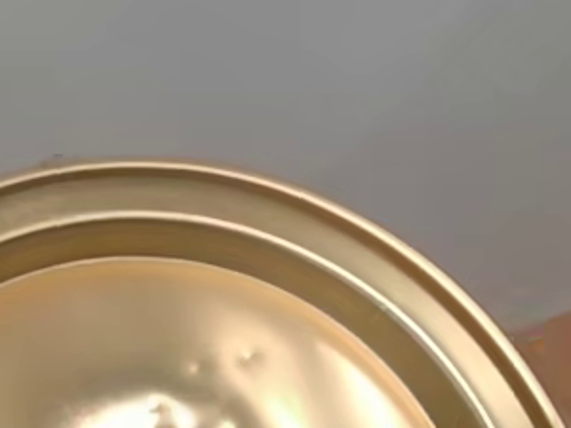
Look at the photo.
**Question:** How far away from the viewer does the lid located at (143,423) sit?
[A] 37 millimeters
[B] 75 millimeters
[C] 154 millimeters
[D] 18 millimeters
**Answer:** C

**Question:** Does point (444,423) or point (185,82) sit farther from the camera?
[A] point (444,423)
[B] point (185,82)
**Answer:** B

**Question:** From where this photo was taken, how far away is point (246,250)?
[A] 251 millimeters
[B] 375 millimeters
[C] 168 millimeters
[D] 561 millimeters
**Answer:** C

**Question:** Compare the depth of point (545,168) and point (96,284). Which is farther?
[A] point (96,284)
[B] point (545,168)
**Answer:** B

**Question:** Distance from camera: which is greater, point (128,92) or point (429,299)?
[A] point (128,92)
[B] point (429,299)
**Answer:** A

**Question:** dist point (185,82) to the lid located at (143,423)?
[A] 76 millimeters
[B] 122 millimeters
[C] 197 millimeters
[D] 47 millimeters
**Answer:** C

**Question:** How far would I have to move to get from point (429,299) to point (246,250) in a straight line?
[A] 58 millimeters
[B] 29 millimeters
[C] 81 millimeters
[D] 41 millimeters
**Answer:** D

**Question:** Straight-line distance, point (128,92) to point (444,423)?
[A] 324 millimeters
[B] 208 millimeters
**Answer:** B

